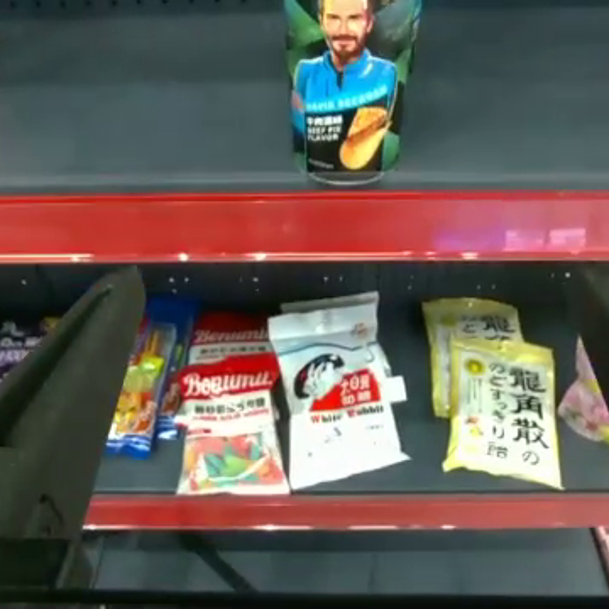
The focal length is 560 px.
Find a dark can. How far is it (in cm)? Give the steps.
Pixel: (352, 85)
Opposite edges: (291, 93), (403, 93)
Size in pixels = 403 − 291 = 112 px
Real size ≈ 5.8 cm
Depth = focal length × real size / size in pixels = 560 × 5.8 / 112 = 29.0 cm
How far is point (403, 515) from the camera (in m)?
0.63
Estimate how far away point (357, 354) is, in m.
0.69
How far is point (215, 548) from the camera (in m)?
0.96
